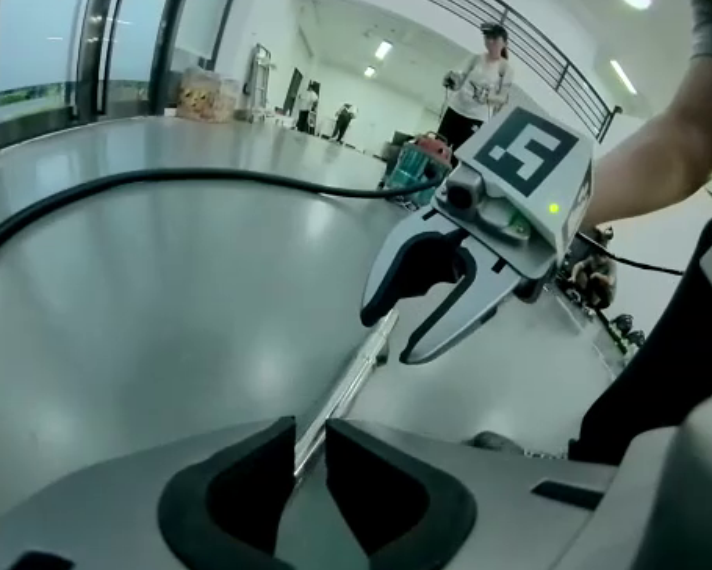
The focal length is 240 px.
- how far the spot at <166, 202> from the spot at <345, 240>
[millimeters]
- 518 mm
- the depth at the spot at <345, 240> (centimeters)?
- Somewhere near 71.0 cm.
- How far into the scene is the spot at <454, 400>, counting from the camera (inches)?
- That's 15.8 in.
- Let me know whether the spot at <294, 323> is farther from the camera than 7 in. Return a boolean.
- true
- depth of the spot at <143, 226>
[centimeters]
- Depth: 38.5 cm.
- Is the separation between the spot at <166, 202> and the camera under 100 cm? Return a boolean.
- true
